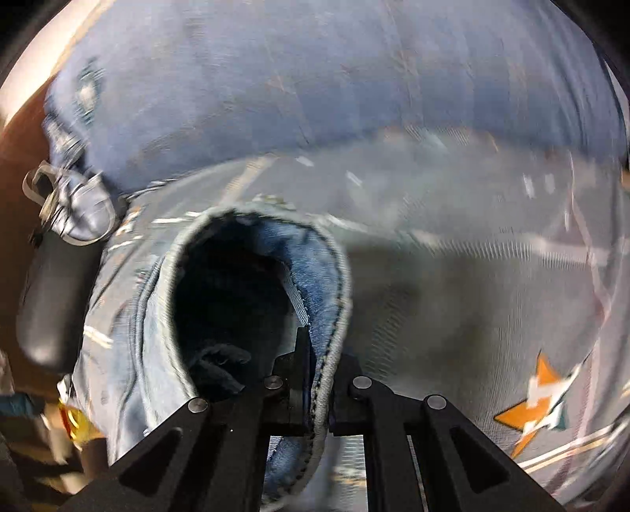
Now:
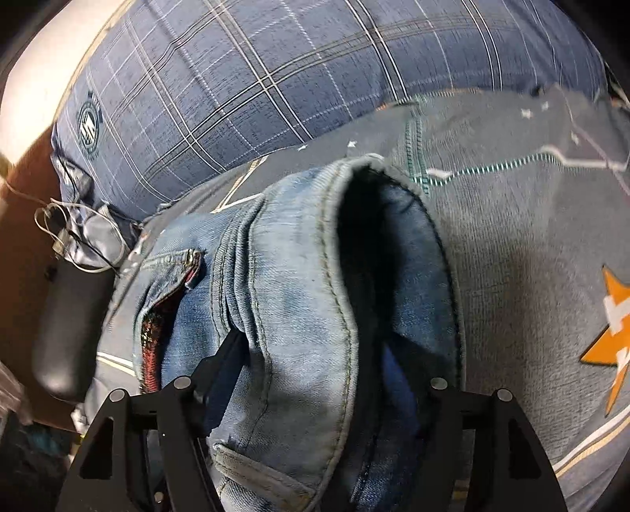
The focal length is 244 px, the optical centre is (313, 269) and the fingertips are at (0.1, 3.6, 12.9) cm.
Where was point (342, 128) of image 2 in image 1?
[345, 149]
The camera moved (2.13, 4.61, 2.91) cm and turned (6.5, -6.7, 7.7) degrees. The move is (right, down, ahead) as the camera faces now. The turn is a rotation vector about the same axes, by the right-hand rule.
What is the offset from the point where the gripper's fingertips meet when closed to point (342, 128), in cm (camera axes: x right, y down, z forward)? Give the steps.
Match in image 1: (345, 149)
Lens distortion: too large to triangulate
Depth ≈ 25.0 cm
Right of the camera ≈ 3.4 cm
Down from the camera ≈ -16.5 cm
From the fingertips = (right, down, depth) - fingertips = (3.4, -16.5, 25.0) - (0.1, 3.6, 12.9) = (3.3, -20.1, 12.1) cm
If I closed now, would that point be between the fingertips? no
